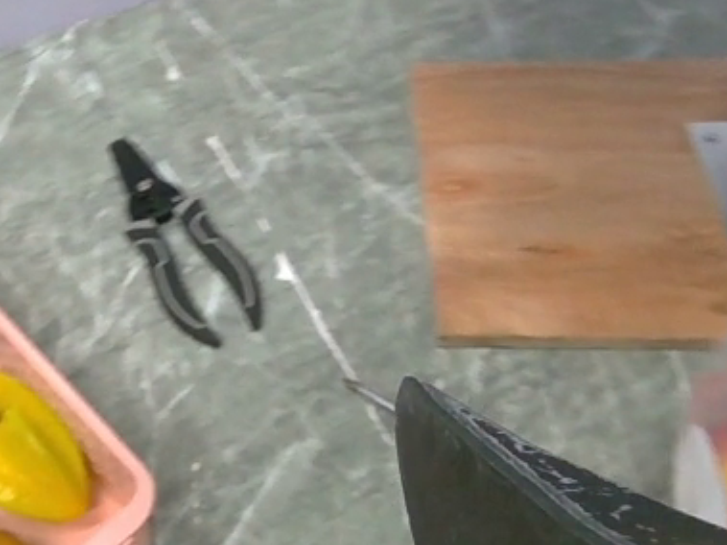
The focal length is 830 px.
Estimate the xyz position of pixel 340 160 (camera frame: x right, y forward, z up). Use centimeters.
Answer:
(-1.8, 56.6, 7.5)

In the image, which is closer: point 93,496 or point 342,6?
point 93,496

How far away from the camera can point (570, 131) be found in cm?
57.7

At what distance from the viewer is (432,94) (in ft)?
1.934

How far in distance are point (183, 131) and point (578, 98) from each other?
0.266 metres

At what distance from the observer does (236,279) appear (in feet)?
1.631

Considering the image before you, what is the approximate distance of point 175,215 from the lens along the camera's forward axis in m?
0.522

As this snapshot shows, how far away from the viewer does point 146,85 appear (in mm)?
594

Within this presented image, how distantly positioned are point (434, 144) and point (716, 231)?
171 millimetres

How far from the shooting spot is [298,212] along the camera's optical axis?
53.8 centimetres

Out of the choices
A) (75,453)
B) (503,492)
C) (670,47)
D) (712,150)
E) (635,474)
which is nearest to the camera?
(503,492)

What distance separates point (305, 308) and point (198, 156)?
14.1 cm

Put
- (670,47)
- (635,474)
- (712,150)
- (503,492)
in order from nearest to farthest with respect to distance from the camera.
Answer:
(503,492)
(635,474)
(712,150)
(670,47)

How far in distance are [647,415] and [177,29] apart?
1.383 feet

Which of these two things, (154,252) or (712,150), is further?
(712,150)

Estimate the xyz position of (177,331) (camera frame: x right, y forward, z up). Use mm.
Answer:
(-110, 480, -35)

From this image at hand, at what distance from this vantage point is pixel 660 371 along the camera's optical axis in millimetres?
494

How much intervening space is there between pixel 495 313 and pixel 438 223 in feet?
0.226

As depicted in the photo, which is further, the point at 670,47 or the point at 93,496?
the point at 670,47

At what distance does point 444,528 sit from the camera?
0.125 metres

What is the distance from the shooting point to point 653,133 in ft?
1.900

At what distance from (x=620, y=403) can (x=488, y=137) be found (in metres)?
0.191

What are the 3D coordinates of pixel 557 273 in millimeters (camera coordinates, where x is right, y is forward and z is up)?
(108, 511, -1)
